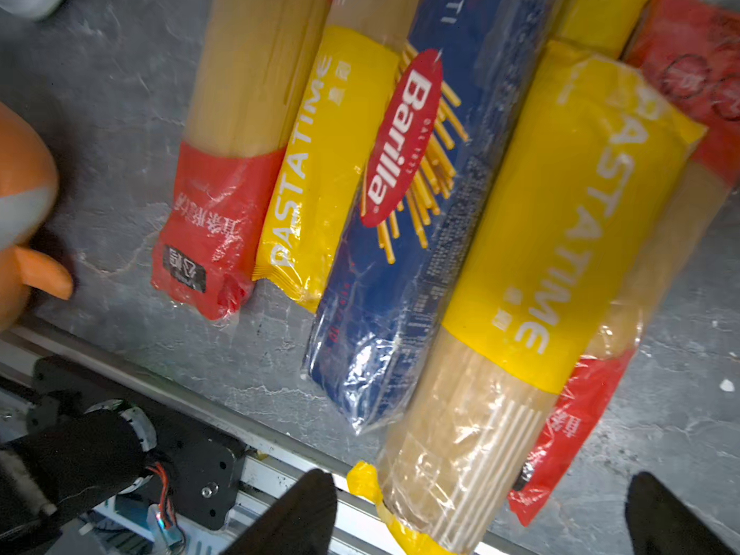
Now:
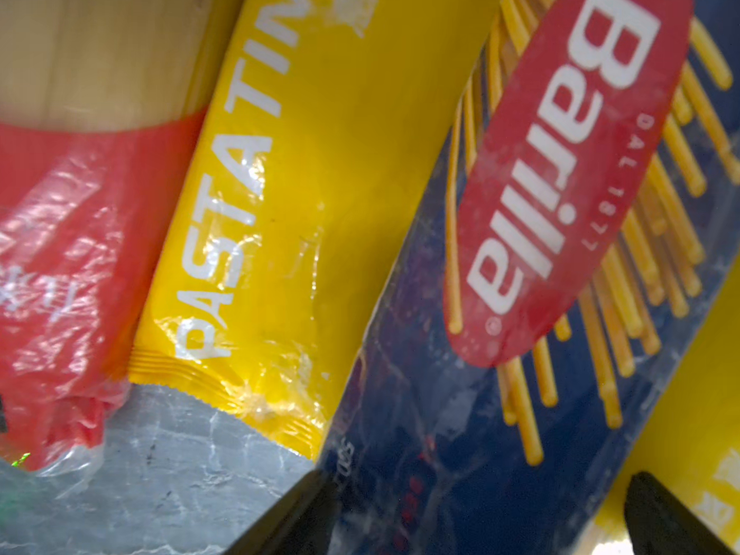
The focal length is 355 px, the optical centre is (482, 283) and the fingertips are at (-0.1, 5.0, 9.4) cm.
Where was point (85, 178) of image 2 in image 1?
[241, 177]
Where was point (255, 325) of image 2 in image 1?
[304, 245]
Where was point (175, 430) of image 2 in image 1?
[270, 316]
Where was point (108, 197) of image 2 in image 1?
[249, 185]
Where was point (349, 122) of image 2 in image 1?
[337, 142]
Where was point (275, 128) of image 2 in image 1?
[309, 149]
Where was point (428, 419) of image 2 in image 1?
[353, 253]
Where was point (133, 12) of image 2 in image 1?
[261, 109]
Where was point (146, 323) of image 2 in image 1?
[260, 246]
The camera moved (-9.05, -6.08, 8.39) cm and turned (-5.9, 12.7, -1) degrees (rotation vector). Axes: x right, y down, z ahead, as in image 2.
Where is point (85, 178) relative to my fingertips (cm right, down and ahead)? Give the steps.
In image 1: (241, 177)
Lens distortion: small, but non-square pixels can throw off triangulation
Depth ~ 9.2 cm
Right of the camera = (x - centre x) * depth / focal length = (85 - 482) * 9.2 / 355 = -10.3 cm
Down from the camera = (y - centre y) * depth / focal length = (178 - 283) * 9.2 / 355 = -2.7 cm
Offset = (right, down, depth) - fingertips = (-10.3, -2.7, 9.2) - (-0.1, 5.0, 9.4) = (-10.2, -7.7, -0.2) cm
Would closing now pinch that exact spot? no
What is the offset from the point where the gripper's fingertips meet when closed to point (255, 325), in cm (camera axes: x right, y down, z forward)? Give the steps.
In image 1: (304, 245)
Lens distortion: small
Corrected for the turn = (304, 245) rotated by (5.9, -12.7, 1) degrees = (187, 194)
Disparity in y = 194 - 325 = -131 px
Pixels from centre = 194 - 283 = -89 px
Depth = (focal length * move down - pixels from centre * move ahead) / disparity = (355 * (-6.08) - (-89) * 8.39) / (-131) = (-2158.4 - (-746.71)) / (-131) = -1411.69 / (-131) = 10.8 cm
Right of the camera = (x - centre x) * depth / focal length = (255 - 482) * 10.8 / 355 = -6.9 cm
Down from the camera = (y - centre y) * depth / focal length = (325 - 283) * 10.8 / 355 = 1.3 cm
Offset = (right, down, depth) - fingertips = (-6.9, 1.3, 10.8) - (-0.1, 5.0, 9.4) = (-6.8, -3.7, 1.4) cm
Would closing now pinch that exact spot? no
